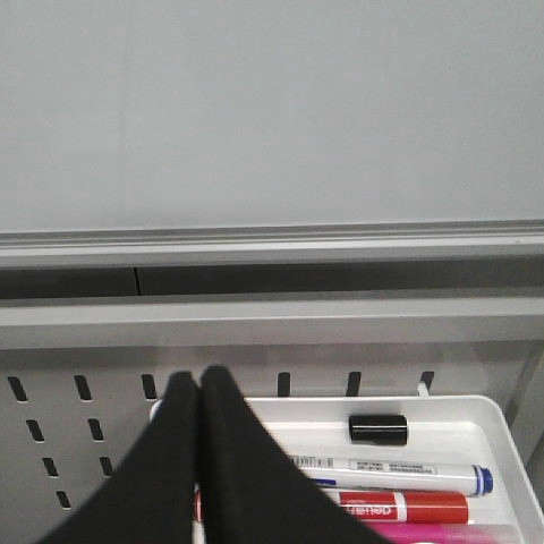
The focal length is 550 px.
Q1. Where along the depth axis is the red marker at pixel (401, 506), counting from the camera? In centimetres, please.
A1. 28.7cm, roughly.

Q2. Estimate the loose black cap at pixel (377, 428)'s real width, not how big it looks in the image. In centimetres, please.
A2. Roughly 1.9cm.

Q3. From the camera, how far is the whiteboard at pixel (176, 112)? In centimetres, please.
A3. 22.5cm.

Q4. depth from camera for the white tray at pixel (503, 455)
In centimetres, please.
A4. Somewhere near 30.9cm.

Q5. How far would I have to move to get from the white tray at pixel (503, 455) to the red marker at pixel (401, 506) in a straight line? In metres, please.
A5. I get 0.070m.

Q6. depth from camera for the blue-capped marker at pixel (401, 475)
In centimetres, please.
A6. 30.1cm or so.

